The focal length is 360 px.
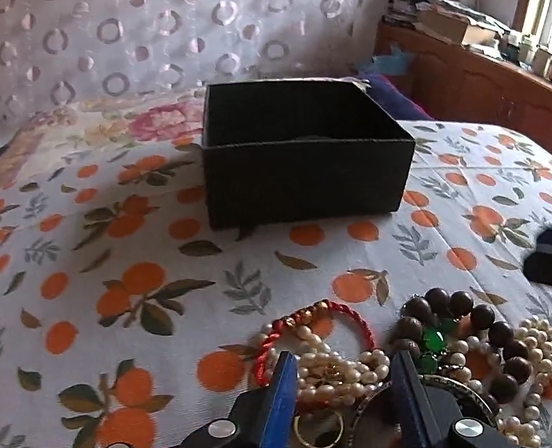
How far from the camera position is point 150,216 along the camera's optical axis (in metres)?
0.236

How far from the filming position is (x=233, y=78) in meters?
2.020

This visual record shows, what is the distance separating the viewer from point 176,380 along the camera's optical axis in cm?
14.3

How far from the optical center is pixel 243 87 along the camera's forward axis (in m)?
0.284

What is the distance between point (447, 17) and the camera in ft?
4.766

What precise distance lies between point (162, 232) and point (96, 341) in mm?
85

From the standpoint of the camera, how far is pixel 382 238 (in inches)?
8.57

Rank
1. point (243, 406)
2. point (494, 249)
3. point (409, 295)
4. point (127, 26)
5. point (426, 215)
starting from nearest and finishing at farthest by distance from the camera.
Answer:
point (243, 406) < point (409, 295) < point (494, 249) < point (426, 215) < point (127, 26)

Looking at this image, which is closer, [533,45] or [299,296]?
[299,296]

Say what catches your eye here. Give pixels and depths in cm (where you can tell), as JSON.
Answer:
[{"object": "black box", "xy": [300, 158], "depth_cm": 19.7}, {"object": "green stone", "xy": [433, 341], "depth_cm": 14.9}, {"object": "gold ring", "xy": [318, 431]}, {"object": "cream pearl strands", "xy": [340, 371]}, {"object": "bed", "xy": [57, 255], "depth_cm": 20.8}, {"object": "red cord bracelet", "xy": [346, 316]}]

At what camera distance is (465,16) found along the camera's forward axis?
1.346 metres

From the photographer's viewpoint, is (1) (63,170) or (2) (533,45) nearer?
(1) (63,170)

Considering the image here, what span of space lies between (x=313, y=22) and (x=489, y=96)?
1.121m

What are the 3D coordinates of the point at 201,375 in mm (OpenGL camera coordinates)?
(-35, -65, -145)

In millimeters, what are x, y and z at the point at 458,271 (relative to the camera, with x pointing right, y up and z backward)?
(110, -27, -193)

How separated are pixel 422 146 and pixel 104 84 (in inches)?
78.42

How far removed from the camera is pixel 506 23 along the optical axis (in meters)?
1.473

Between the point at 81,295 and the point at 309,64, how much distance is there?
2.160 metres
